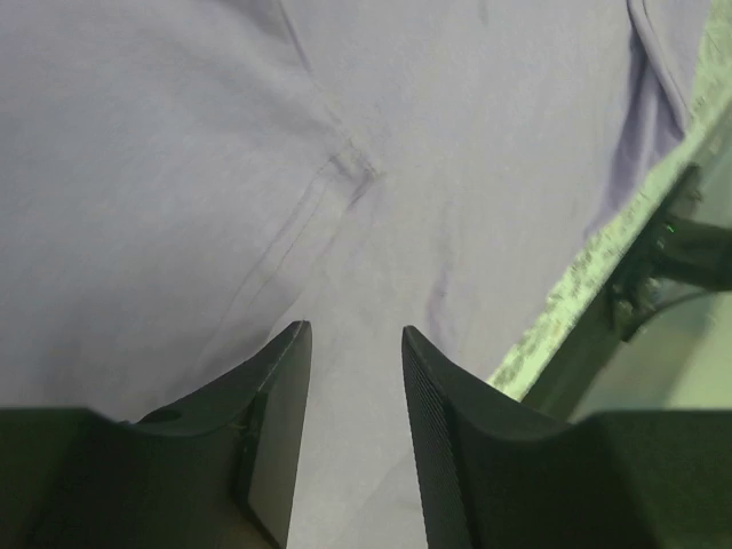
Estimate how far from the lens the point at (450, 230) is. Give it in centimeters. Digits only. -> 22.6
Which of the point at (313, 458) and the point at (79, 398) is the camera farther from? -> point at (313, 458)
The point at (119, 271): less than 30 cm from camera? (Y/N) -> Y.
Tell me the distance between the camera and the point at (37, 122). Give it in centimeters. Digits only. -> 10.4
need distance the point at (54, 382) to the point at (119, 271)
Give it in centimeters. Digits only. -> 3.6
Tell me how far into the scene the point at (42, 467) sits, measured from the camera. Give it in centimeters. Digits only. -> 3.1
